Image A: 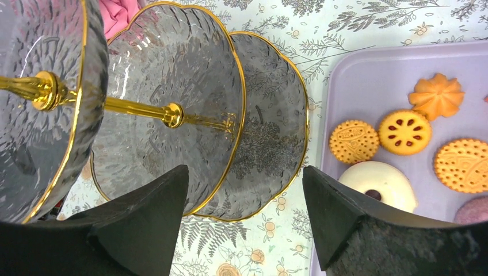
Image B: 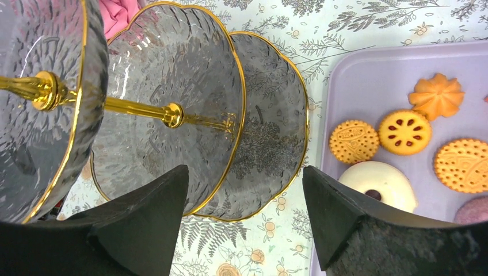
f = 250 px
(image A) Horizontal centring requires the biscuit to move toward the left.
